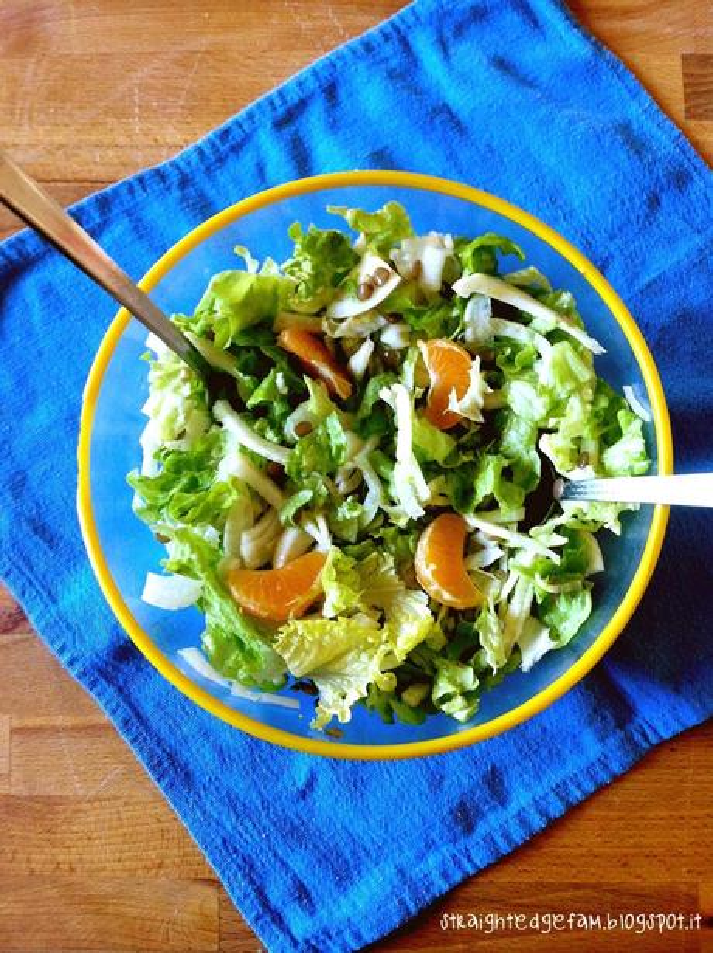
The physical width of the salad at pixel <383, 467> comes out to 201 mm.
From the look of it, the orange citrus segment at pixel <279, 588> is 671 mm from the camera.
The span of the orange citrus segment at pixel <279, 588> from edge to edge is 21 mm.
Lengthwise, the orange citrus segment at pixel <279, 588> comes in at around 37 mm.
The depth of the salad at pixel <383, 467> is 684 mm.
